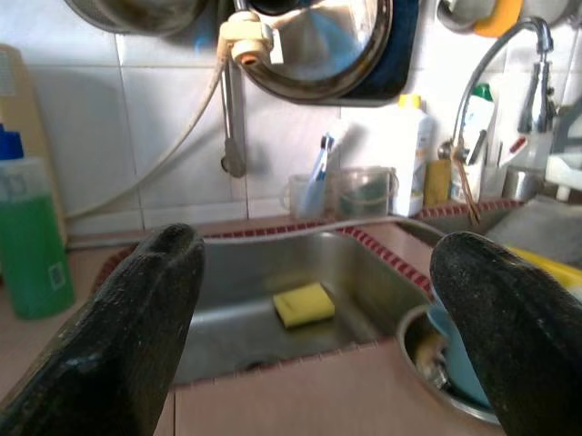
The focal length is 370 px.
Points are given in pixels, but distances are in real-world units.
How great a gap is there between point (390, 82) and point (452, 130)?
0.707ft

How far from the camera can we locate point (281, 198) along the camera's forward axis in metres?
0.70

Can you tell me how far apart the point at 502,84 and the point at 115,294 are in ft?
3.05

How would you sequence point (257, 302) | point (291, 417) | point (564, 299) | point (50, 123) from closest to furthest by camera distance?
point (564, 299) → point (291, 417) → point (50, 123) → point (257, 302)

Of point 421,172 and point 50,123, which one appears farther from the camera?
point 421,172

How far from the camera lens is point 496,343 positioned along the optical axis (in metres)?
0.07

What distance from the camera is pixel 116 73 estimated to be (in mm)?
558

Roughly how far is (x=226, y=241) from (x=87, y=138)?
27.1 cm

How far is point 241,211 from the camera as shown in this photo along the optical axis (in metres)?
0.69

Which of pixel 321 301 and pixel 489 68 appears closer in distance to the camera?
pixel 321 301

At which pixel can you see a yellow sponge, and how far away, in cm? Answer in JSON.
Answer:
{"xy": [304, 304], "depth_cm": 63.9}

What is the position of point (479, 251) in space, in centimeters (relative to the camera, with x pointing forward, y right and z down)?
(8.8, 4.5, 0.8)

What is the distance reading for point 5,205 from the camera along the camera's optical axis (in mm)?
345

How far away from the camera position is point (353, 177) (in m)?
0.63

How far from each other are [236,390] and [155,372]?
258mm

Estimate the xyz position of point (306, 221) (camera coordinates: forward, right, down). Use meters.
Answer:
(0.670, 0.023, 0.009)

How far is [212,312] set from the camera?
629 millimetres

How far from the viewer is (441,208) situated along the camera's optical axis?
0.76 metres
